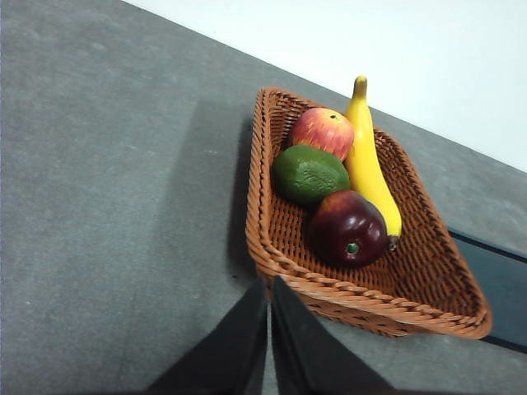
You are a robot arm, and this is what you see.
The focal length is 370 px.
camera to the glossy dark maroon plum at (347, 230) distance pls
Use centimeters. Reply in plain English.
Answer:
The glossy dark maroon plum at (347, 230) sits 29.4 centimeters from the camera.
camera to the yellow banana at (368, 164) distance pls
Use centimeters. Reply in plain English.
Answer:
The yellow banana at (368, 164) sits 41.1 centimeters from the camera.
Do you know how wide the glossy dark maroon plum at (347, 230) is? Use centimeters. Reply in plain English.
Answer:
The physical width of the glossy dark maroon plum at (347, 230) comes out to 6.3 centimeters.
